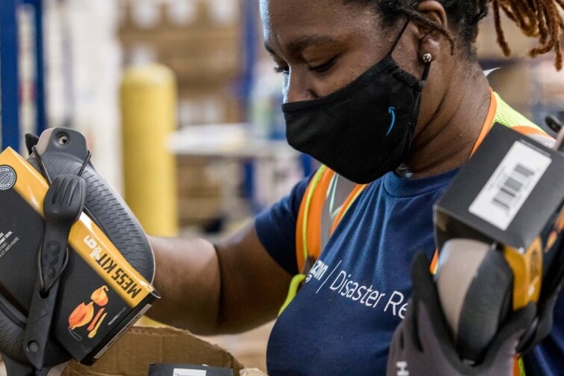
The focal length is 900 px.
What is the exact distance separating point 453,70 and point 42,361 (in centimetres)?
65

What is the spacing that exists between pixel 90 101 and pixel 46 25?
252 centimetres

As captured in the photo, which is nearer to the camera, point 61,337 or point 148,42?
point 61,337

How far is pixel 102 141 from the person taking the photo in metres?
5.75

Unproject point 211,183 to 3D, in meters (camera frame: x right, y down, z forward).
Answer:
(-0.59, -0.04, 7.62)

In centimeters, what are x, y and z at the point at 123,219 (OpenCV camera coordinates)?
(-21, 4, 119)

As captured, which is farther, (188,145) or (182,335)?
(188,145)

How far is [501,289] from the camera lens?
846 mm

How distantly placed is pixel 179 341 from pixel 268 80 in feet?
16.3

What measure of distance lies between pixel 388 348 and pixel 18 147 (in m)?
1.55

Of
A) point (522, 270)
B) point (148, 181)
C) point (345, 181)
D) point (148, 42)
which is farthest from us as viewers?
point (148, 42)

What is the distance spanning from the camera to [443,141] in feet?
4.01

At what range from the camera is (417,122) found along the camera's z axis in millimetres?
1211

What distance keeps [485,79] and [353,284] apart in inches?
13.8

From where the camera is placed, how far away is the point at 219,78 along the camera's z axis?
25.5 feet

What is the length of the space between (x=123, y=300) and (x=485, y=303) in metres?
0.47

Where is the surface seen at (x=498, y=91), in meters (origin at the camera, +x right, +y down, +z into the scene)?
(0.83, -0.37, 3.39)

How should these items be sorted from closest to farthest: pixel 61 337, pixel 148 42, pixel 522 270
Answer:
1. pixel 522 270
2. pixel 61 337
3. pixel 148 42

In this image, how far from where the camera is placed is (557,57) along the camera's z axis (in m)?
1.42

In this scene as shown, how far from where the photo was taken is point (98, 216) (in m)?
1.18

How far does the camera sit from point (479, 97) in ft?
4.07

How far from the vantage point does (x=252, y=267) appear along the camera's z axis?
1.56m

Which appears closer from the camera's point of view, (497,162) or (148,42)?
(497,162)
